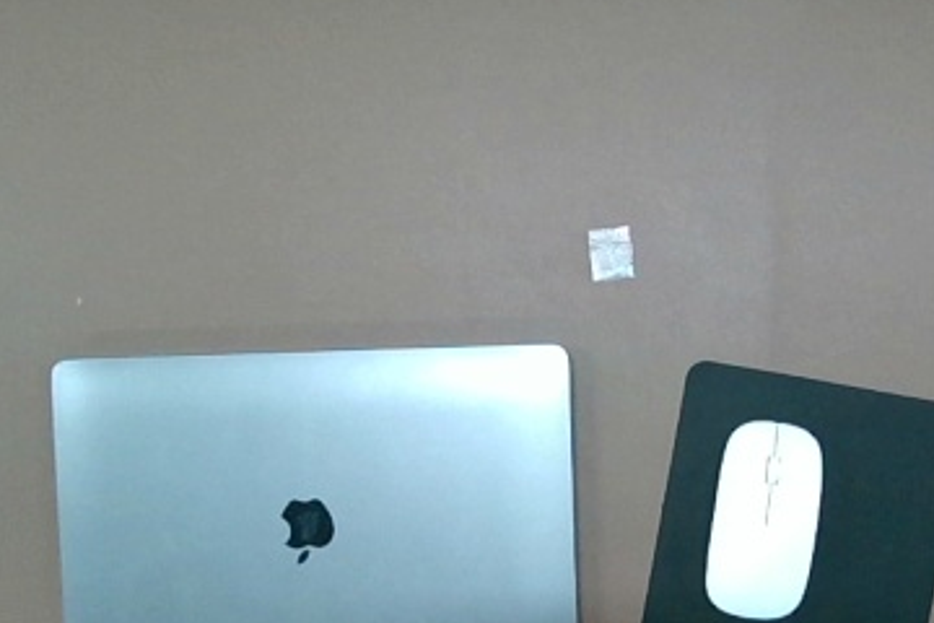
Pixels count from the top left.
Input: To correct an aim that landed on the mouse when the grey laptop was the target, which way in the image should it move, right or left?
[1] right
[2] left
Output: [2] left
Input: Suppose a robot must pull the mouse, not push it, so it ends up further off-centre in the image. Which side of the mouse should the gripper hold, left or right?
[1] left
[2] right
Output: [2] right
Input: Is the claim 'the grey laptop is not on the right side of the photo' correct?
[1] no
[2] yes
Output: [2] yes
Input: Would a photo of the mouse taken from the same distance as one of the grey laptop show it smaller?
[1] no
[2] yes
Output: [2] yes
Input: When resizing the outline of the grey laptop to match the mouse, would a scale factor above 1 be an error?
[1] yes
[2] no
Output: [1] yes
